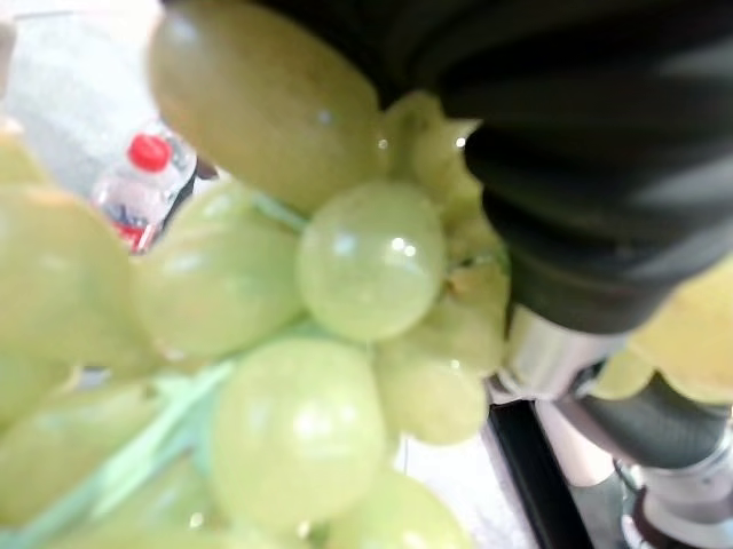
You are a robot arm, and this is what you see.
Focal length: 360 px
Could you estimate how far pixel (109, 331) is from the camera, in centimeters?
Its depth is about 6.5 centimeters.
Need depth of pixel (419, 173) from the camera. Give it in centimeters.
Roughly 6.8 centimeters from the viewpoint.
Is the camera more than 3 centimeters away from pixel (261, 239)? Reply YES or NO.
YES
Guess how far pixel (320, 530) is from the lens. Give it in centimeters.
Its depth is about 6.2 centimeters.
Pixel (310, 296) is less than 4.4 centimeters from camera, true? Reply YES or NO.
NO
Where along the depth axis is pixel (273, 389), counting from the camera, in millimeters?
I'd estimate 59 millimeters.
